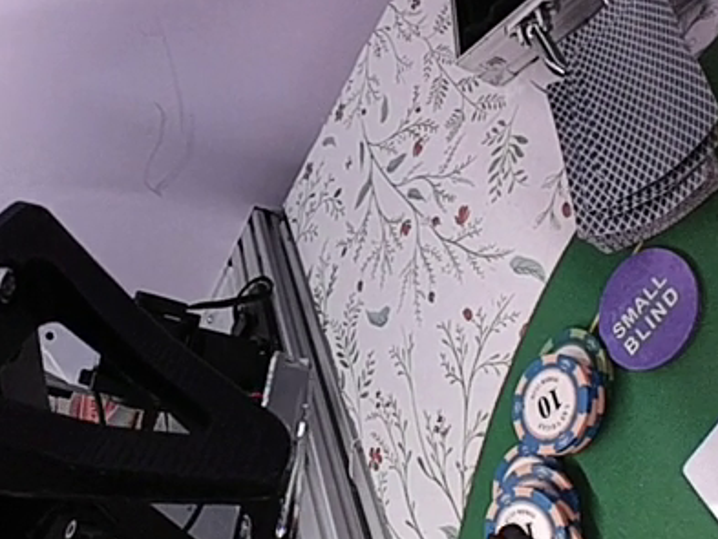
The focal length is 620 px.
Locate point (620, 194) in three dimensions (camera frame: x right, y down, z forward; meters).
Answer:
(0.102, -0.028, 0.228)

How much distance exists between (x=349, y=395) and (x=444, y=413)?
100mm

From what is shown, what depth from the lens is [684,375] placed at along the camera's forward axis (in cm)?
20.3

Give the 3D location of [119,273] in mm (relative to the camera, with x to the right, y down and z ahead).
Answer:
(-278, 5, 690)

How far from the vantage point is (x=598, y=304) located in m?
0.25

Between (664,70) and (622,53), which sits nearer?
(664,70)

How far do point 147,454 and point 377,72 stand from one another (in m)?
0.45

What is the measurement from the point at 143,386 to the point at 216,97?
0.53 m

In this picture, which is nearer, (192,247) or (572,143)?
(572,143)

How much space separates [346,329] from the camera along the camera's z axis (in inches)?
17.03

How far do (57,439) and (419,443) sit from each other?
26.2 centimetres

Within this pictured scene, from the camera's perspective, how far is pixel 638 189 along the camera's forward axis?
8.69 inches

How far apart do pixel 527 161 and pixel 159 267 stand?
505mm

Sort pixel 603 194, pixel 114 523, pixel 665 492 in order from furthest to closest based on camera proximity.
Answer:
pixel 603 194 > pixel 665 492 > pixel 114 523

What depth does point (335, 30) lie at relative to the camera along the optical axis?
0.58 metres

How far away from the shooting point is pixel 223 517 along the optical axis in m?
0.51

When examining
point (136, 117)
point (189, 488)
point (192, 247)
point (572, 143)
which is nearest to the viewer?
point (189, 488)

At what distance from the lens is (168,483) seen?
91mm

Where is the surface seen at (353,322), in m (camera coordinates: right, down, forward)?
(-0.004, 0.036, 0.426)

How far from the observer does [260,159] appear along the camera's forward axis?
0.65m

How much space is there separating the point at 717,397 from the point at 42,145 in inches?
24.11

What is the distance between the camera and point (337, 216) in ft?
1.61

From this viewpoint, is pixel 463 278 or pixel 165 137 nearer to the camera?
pixel 463 278
